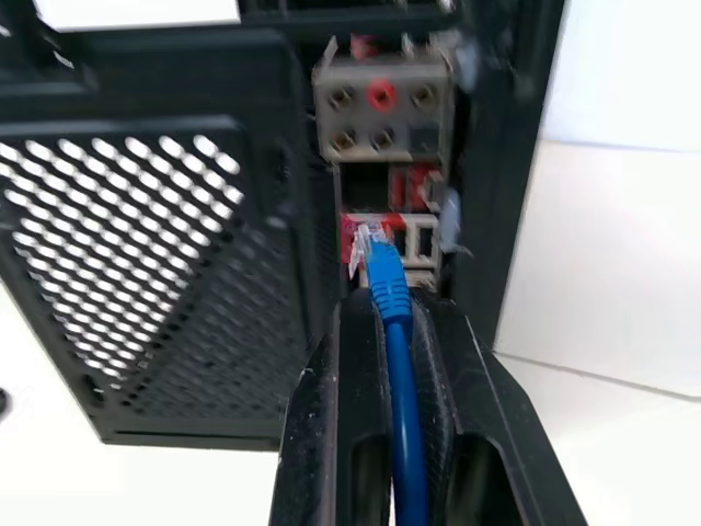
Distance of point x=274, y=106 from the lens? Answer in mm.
That's 118 mm.

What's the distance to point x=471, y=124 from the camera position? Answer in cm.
Maybe 11.8 cm.

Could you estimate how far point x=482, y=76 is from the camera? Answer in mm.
Around 110 mm.

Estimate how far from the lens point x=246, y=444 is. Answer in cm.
Somewhere near 21.1 cm.

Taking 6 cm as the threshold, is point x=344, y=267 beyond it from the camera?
Yes.

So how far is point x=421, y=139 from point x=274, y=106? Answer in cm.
Straight line: 4.2 cm.

